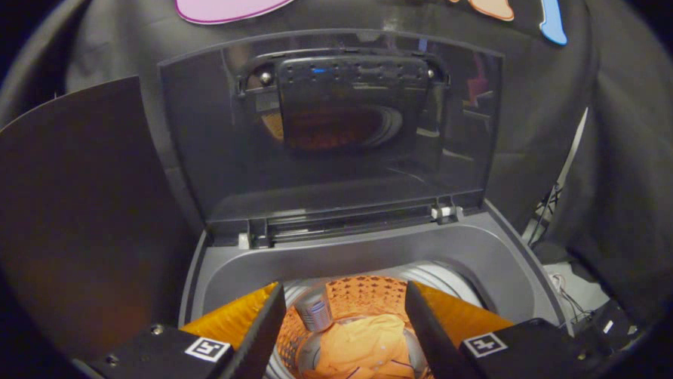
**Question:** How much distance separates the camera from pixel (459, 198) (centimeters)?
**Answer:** I'd estimate 28.4 cm.

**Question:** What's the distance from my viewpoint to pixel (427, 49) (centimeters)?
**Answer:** That's 18.2 cm.

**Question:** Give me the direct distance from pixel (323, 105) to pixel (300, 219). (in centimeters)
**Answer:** Roughly 14.6 cm.

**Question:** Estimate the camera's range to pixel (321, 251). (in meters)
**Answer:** Estimated at 0.274 m.

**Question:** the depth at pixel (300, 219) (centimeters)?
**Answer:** That's 27.9 cm.

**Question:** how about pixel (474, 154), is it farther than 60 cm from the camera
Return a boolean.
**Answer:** False

